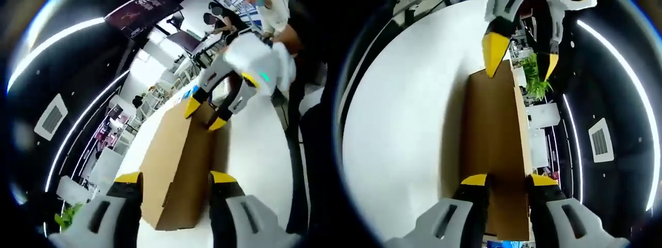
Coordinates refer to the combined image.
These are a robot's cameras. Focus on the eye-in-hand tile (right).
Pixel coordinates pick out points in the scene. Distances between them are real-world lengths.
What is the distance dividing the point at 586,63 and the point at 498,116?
10.518 feet

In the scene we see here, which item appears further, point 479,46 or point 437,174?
point 479,46

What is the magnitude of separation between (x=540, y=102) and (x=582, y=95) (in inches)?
115.08

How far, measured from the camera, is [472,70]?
0.777ft

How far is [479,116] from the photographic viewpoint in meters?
0.144

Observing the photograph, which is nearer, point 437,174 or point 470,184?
point 470,184

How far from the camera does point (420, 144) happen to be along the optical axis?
9.3cm

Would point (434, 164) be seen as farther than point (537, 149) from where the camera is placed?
No

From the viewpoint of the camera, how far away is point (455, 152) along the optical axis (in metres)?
0.144

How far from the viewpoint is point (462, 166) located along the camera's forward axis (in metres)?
0.134

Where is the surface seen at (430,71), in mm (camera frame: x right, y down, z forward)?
(-104, -77, 113)

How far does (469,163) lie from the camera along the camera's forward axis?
12.6 cm

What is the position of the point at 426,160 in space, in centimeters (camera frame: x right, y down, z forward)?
(-8.8, 3.8, 9.7)

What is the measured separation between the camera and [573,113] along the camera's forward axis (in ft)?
11.201

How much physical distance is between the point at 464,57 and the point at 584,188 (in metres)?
4.549

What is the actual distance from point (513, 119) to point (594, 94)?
304.8cm

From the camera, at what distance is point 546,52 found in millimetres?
106
